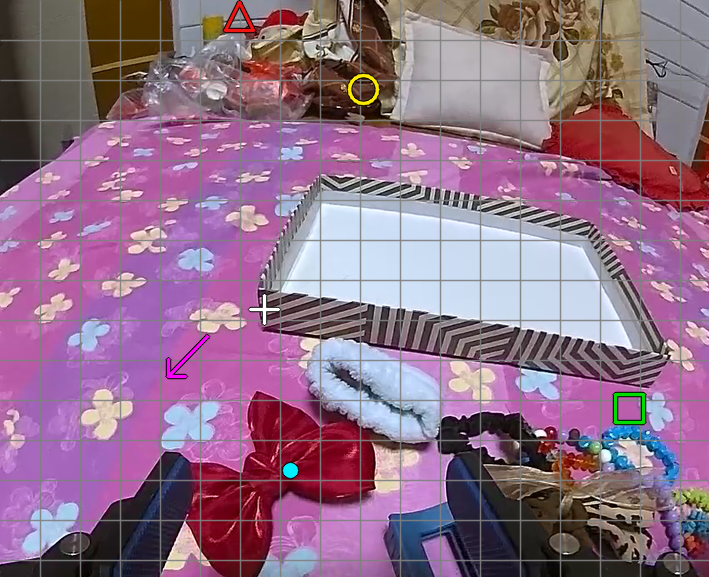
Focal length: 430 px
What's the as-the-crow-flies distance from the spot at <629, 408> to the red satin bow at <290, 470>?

Approximately 10 in

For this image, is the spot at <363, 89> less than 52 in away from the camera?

Yes

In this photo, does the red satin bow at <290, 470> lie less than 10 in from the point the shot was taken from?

Yes

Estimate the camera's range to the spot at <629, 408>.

Approximately 11 in

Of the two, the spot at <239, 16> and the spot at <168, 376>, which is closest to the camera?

The spot at <168, 376>

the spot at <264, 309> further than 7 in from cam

Yes

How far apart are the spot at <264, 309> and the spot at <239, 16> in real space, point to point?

Approximately 46 in

